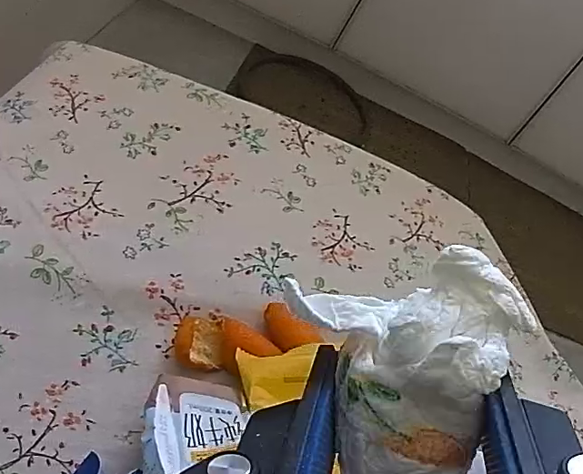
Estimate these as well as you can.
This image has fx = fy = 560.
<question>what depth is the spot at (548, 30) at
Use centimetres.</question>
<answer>It's roughly 87.2 cm from the lens.</answer>
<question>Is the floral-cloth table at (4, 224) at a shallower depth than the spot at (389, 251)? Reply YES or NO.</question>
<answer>YES.</answer>
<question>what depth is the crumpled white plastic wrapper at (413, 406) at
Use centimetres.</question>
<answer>About 10.6 cm from the camera.</answer>
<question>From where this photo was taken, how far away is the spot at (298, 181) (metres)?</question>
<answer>0.465 m or so.</answer>
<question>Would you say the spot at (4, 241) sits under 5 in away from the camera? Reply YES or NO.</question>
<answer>NO.</answer>
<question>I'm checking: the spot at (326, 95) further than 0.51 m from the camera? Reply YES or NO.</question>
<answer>YES.</answer>
